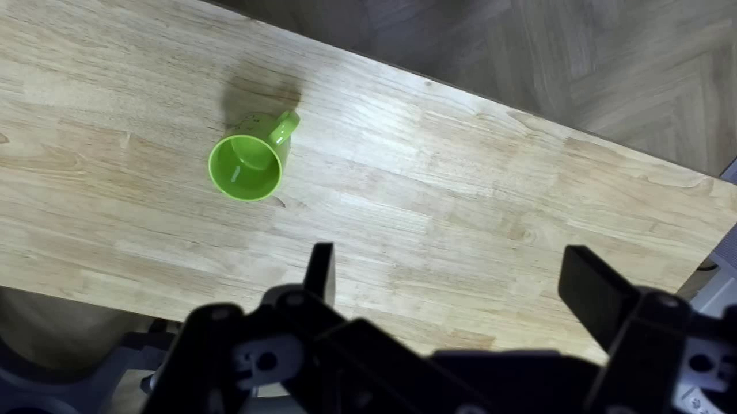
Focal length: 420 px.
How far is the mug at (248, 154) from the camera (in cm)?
54.1
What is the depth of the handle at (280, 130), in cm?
52.2
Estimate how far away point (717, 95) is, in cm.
128.4
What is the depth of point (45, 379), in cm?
135.7
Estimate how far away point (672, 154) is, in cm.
136.8
